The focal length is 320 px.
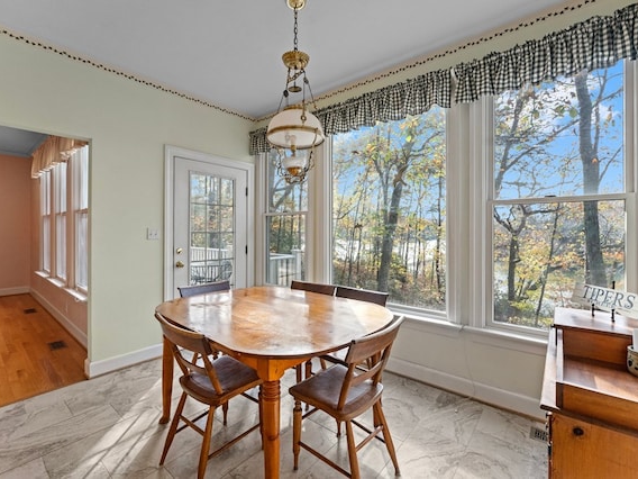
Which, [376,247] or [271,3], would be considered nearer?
[271,3]

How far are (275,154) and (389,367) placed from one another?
2689 mm

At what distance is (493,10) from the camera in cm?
205

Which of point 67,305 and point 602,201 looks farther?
point 67,305

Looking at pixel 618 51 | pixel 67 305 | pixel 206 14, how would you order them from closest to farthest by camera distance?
pixel 618 51, pixel 206 14, pixel 67 305

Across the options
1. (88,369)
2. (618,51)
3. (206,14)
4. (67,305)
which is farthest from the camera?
(67,305)

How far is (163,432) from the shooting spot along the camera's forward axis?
198 cm

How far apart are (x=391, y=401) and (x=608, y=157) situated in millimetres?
2140

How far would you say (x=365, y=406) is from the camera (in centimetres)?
152

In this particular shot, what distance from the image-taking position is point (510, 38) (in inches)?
86.3

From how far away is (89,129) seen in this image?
2689 millimetres

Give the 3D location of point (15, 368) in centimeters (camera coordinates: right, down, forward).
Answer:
(-272, 115, 284)

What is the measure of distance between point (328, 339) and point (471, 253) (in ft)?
4.78

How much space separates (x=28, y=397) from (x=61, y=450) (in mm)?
879

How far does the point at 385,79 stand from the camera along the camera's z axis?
111 inches

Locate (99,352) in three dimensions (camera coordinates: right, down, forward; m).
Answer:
(-1.92, 0.99, 2.77)

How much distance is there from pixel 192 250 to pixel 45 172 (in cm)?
325

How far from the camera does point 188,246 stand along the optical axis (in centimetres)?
342

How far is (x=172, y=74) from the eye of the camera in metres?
2.91

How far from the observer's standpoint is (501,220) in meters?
2.31

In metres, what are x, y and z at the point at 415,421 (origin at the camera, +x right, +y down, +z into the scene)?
(0.64, 1.20, 2.09)

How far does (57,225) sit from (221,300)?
12.5 ft
